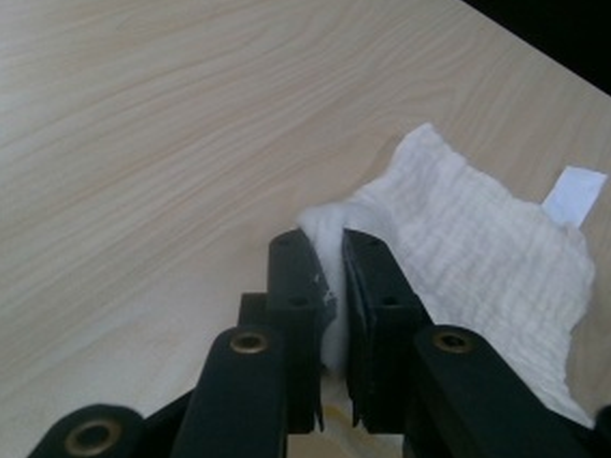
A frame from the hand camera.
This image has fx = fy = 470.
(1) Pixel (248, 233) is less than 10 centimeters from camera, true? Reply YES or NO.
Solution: NO
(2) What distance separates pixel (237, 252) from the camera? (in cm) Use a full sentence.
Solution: The distance between the lens and pixel (237, 252) is 22.7 centimeters.
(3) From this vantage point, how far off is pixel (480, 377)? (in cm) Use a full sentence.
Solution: The estimated depth of pixel (480, 377) from the camera is 6.4 centimeters.
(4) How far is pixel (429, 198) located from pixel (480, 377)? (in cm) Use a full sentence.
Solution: Pixel (429, 198) and pixel (480, 377) are 23.8 centimeters apart.
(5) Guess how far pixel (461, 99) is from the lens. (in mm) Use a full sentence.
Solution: Pixel (461, 99) appears at a camera distance of 395 millimeters.
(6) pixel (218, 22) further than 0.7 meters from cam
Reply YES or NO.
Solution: NO
